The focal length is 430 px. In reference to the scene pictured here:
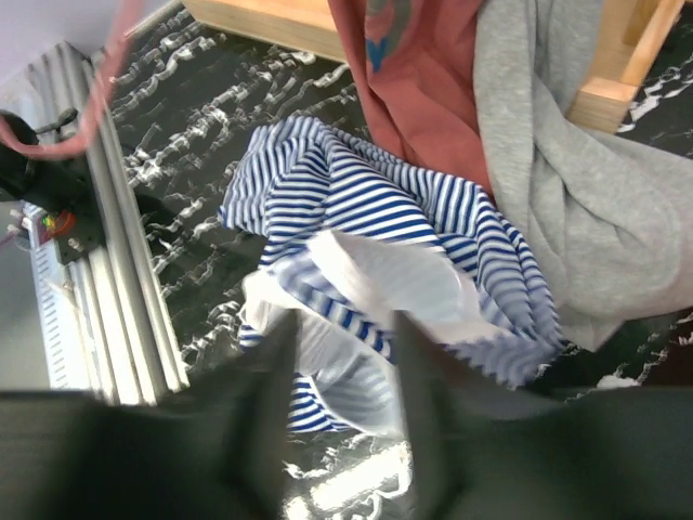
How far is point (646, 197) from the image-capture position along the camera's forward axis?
0.326m

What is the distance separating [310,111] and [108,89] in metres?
0.350

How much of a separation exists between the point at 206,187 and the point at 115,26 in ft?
1.371

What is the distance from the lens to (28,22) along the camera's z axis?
659mm

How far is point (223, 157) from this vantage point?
52.1 cm

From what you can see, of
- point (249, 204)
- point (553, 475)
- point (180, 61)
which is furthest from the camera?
point (180, 61)

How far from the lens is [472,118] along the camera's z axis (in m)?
0.365

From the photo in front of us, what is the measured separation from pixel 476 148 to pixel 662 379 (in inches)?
9.11

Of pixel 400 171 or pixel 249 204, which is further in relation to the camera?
pixel 249 204

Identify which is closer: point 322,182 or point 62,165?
point 322,182

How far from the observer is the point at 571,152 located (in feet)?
1.116

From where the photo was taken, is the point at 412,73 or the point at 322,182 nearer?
the point at 412,73

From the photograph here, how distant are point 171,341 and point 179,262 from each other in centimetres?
9.2

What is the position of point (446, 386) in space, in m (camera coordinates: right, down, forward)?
(0.018, 0.023, 0.081)

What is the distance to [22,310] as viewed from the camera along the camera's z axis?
21.68 inches

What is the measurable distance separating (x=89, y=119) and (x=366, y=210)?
508 millimetres

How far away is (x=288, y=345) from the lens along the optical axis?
10.8 cm

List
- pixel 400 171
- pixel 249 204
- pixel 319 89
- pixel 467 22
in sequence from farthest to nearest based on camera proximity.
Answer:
1. pixel 319 89
2. pixel 249 204
3. pixel 400 171
4. pixel 467 22

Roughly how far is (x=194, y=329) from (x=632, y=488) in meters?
0.477

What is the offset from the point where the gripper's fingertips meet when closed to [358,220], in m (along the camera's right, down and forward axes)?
(0.009, -0.057, 0.216)

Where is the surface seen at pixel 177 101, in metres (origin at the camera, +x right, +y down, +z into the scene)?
(-0.238, -0.223, 0.576)

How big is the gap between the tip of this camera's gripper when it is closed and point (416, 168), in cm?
25.5

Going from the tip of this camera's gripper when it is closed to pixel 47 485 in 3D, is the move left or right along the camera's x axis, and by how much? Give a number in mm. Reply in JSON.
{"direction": "left", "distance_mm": 20}

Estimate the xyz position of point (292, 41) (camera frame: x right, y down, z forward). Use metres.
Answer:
(-0.072, -0.278, 0.526)

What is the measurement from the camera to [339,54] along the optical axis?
1.639 ft

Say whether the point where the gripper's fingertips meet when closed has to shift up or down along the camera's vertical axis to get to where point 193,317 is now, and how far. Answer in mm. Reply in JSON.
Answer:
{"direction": "down", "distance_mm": 40}

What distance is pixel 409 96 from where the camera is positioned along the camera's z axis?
0.346 meters
